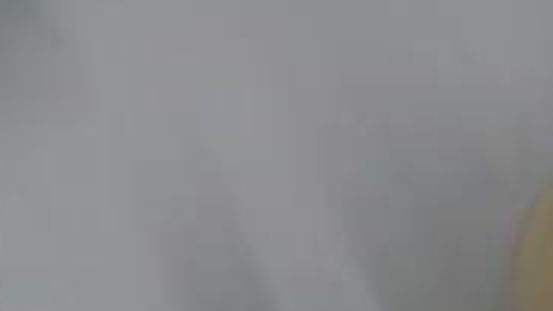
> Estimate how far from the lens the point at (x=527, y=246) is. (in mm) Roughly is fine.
~200 mm
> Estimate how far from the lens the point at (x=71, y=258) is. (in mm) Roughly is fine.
~211 mm
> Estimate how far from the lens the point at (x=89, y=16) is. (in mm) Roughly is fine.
~270 mm
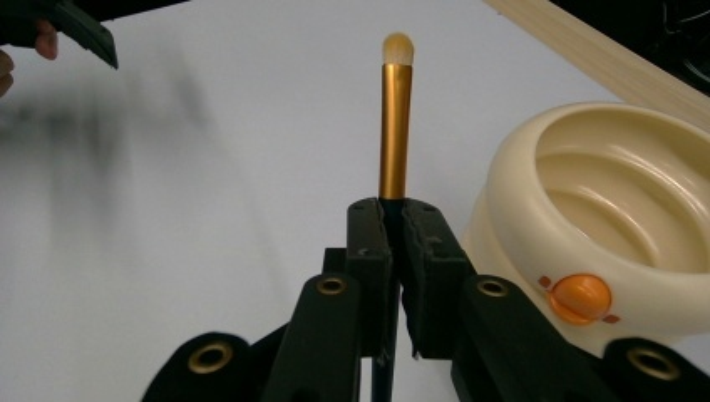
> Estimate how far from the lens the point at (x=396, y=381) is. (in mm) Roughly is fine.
~188 mm
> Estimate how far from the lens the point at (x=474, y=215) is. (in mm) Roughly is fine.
~186 mm
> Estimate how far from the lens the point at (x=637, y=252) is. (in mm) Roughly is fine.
~196 mm
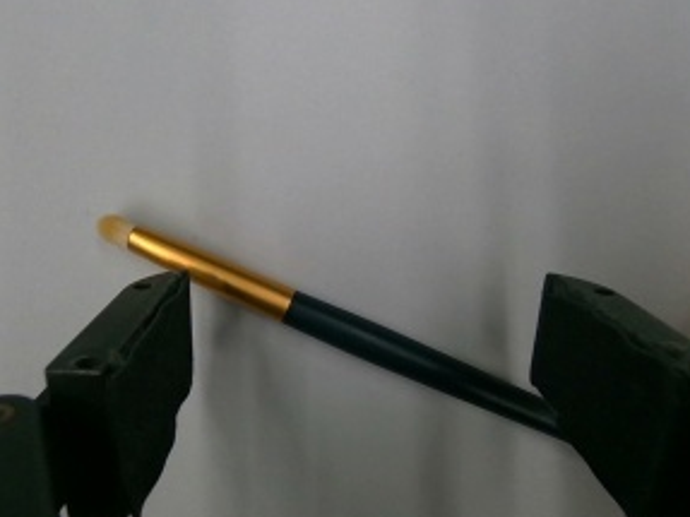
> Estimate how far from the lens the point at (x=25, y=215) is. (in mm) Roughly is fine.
~108 mm
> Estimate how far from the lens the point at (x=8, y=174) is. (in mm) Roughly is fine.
~108 mm
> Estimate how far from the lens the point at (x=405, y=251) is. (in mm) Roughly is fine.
~114 mm
